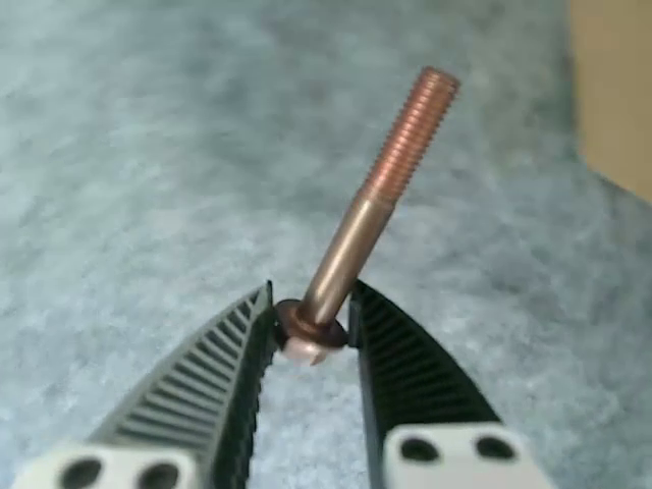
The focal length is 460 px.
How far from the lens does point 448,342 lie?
16.4cm

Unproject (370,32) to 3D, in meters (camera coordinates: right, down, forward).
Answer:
(0.011, -0.053, 0.114)

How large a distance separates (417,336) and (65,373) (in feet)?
0.43

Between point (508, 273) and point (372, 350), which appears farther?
point (508, 273)

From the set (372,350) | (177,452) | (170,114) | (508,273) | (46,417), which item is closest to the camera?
(177,452)

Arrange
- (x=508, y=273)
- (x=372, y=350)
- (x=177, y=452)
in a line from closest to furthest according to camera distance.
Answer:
1. (x=177, y=452)
2. (x=372, y=350)
3. (x=508, y=273)

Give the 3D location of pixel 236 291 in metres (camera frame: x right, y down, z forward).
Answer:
(-0.029, 0.015, 0.150)

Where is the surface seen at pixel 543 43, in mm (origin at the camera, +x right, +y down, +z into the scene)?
(55, -51, 117)

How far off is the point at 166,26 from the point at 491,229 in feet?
0.35

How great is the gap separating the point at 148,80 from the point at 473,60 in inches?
3.27

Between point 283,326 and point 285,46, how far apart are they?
7.0cm

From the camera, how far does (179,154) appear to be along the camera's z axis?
12.7cm

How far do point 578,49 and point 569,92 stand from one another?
0.43 inches

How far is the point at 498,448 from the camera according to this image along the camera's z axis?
7.5 cm

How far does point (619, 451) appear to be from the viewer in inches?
7.76

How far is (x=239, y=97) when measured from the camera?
0.12m

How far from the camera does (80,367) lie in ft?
0.54

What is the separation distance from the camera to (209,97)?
0.12 metres

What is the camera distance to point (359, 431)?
0.18 m

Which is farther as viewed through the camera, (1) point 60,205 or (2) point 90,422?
(2) point 90,422

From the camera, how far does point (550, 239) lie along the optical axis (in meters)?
0.14

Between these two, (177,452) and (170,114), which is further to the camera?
(170,114)
